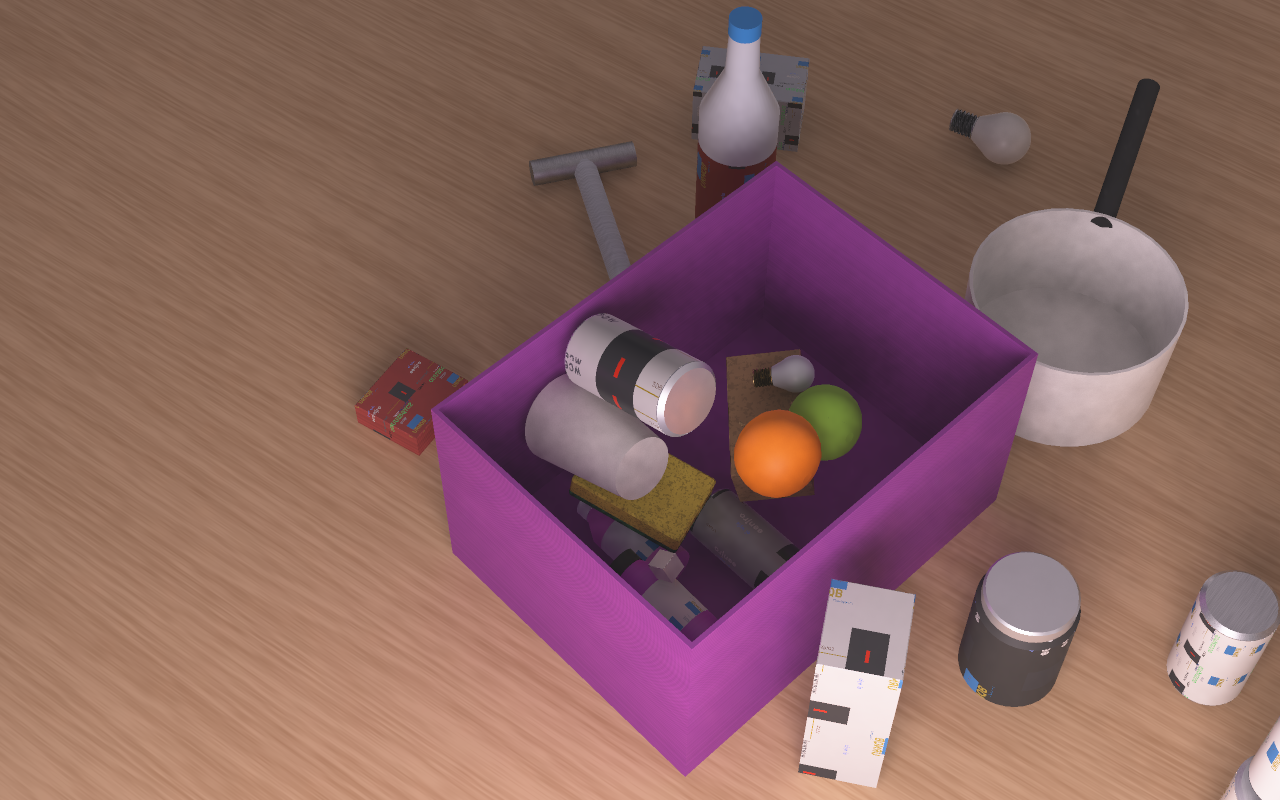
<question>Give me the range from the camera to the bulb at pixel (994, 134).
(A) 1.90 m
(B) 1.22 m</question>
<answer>A</answer>
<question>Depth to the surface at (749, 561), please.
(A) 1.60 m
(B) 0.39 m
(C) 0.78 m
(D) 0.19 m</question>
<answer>A</answer>
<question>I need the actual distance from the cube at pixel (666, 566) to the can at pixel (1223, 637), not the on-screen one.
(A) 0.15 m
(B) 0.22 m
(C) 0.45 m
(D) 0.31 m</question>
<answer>C</answer>
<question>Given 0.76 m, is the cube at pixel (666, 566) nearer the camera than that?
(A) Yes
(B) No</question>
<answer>B</answer>
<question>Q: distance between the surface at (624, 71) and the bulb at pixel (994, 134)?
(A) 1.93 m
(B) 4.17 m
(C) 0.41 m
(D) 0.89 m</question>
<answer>C</answer>
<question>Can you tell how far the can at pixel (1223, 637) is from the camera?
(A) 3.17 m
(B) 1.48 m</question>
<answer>B</answer>
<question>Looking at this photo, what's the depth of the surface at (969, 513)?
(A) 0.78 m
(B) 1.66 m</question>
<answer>B</answer>
